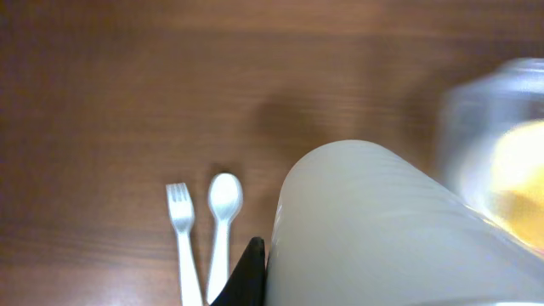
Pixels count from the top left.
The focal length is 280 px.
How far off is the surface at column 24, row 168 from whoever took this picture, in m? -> 0.302
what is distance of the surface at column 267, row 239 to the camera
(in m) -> 0.320
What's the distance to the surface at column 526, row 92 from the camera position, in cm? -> 31.7
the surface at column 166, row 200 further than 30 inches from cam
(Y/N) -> N.
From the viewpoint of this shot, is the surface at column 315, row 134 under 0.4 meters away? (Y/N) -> Y.
